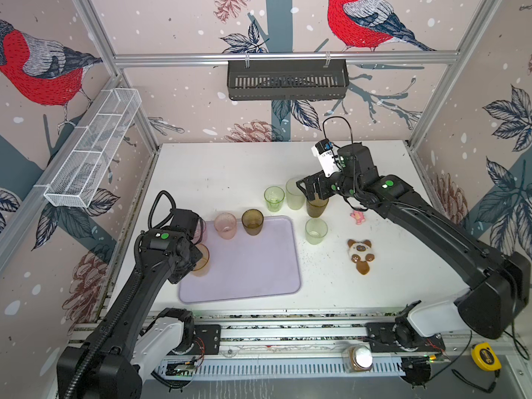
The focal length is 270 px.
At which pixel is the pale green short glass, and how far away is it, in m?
(315, 229), 0.941 m
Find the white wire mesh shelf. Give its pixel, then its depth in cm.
(83, 167), 74.4 cm
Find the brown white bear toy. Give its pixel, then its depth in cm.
(361, 253), 87.6 cm
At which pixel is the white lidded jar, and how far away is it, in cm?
(360, 357), 62.4 cm
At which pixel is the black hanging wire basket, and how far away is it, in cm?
(247, 79), 95.3 cm
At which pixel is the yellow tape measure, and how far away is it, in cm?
(483, 355), 69.8 cm
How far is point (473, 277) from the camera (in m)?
0.427
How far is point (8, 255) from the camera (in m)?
0.546
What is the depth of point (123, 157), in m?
1.038
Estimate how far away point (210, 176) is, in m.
1.127
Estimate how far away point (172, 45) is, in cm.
91.4
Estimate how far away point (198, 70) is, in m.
1.005
